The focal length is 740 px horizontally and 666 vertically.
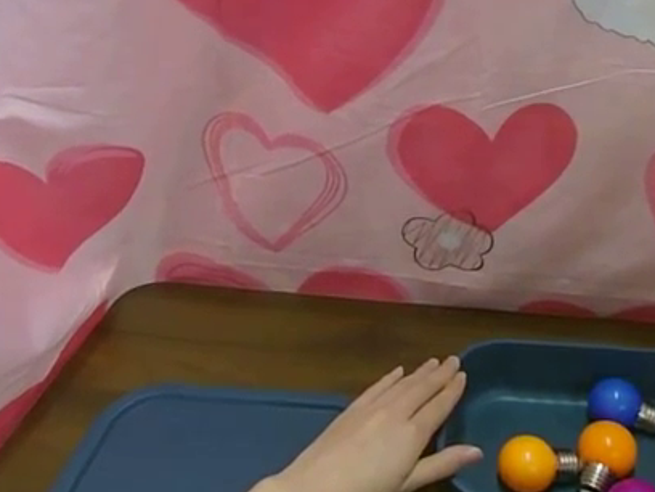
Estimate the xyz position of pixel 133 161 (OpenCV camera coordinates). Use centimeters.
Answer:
(-16.9, -8.6, 68.8)

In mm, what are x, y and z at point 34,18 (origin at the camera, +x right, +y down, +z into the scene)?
(-213, -186, 559)

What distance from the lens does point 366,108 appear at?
24.17 inches

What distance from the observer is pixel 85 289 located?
2.392ft

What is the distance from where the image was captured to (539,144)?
23.71 inches

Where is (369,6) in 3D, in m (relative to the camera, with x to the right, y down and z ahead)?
(0.030, -0.202, 0.548)

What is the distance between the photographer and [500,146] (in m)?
0.608

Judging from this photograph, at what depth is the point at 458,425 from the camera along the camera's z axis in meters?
0.648

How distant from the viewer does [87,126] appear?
2.029 ft

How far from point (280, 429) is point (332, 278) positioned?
171 mm

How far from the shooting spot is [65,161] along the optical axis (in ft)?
2.115

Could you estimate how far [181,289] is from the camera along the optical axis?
2.827 ft

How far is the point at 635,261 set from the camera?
661 mm
